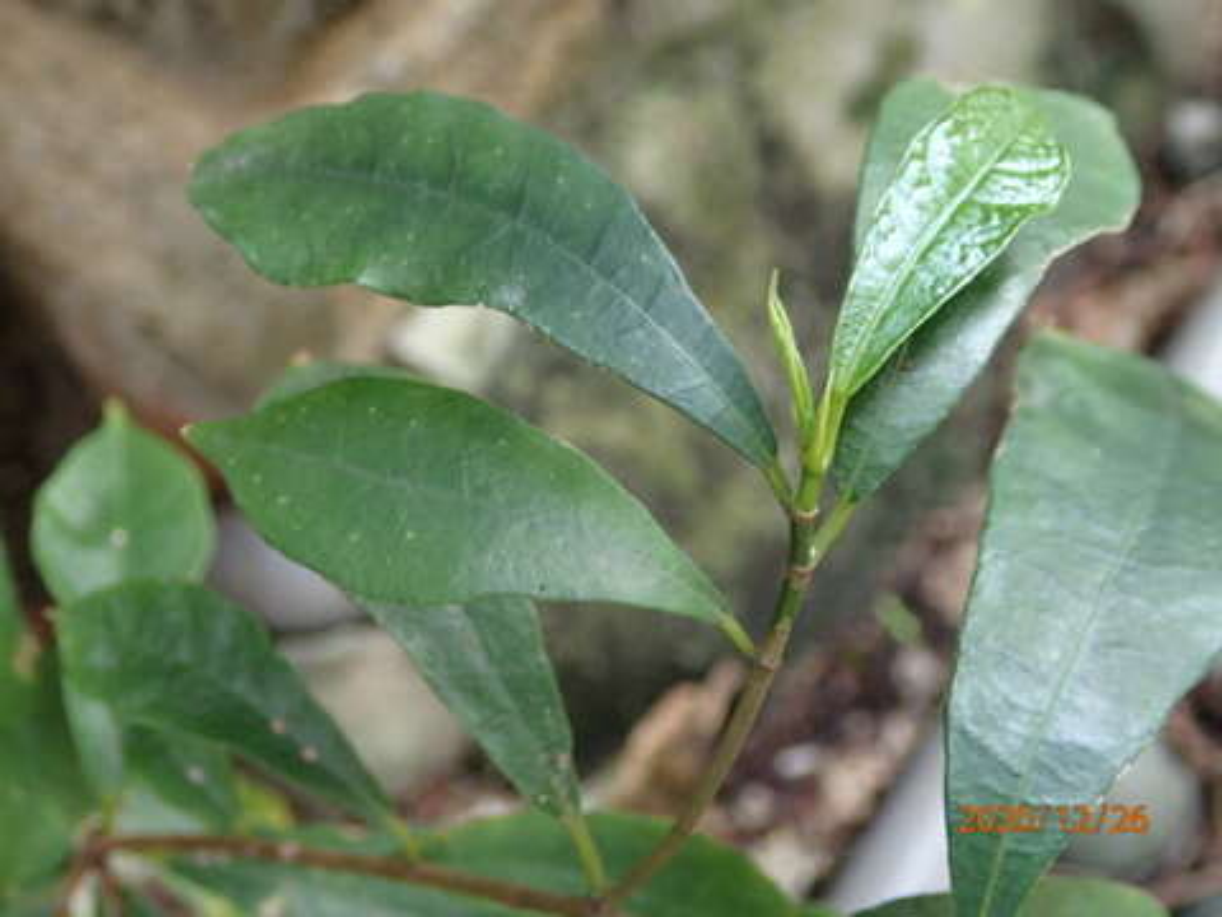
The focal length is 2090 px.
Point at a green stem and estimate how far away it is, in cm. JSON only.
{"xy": [586, 852], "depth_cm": 32.4}
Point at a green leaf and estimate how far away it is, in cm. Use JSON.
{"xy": [477, 240], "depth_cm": 28.3}
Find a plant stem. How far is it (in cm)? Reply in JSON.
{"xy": [752, 689], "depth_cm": 27.7}
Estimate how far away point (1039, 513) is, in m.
0.275
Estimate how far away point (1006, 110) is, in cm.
28.2
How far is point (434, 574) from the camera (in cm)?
27.0
